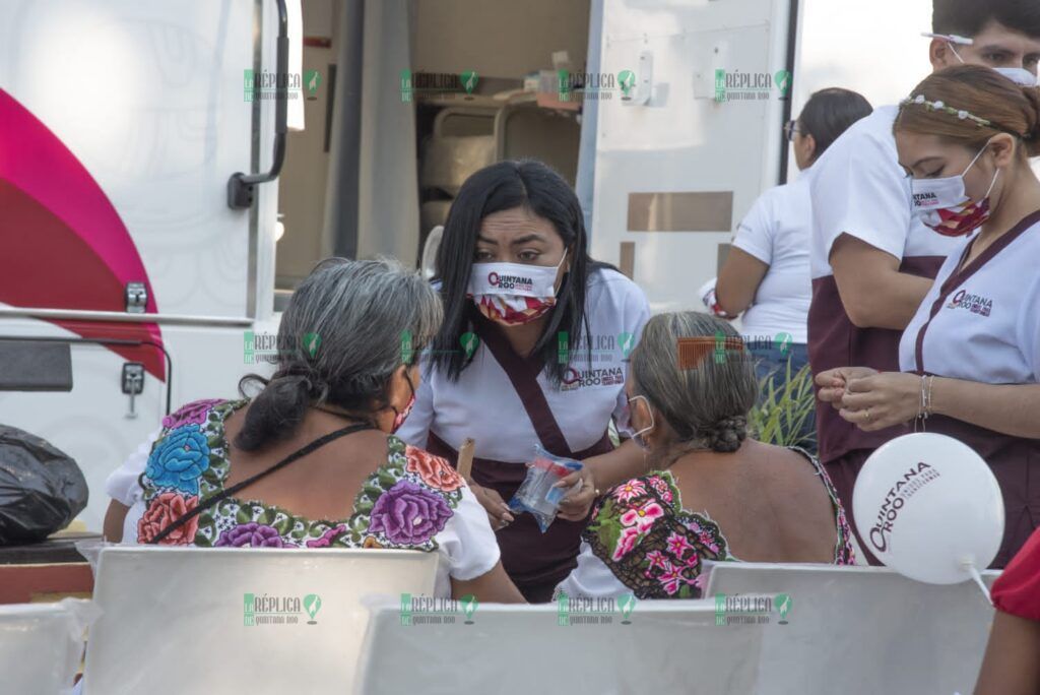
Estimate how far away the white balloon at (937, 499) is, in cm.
359.0
